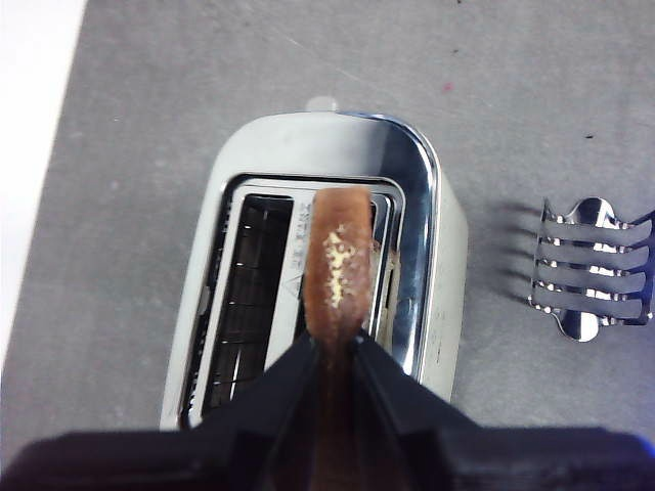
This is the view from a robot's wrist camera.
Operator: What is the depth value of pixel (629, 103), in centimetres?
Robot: 38.3 cm or so.
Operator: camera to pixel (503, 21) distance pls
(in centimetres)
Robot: Pixel (503, 21) sits about 43.4 cm away.
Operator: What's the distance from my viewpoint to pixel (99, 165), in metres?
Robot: Its depth is about 0.604 m.
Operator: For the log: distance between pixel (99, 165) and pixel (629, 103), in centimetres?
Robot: 58.9 cm
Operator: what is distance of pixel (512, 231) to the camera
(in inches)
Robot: Pixel (512, 231) sits about 15.8 in away.
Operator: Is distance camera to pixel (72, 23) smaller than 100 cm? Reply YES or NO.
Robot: YES
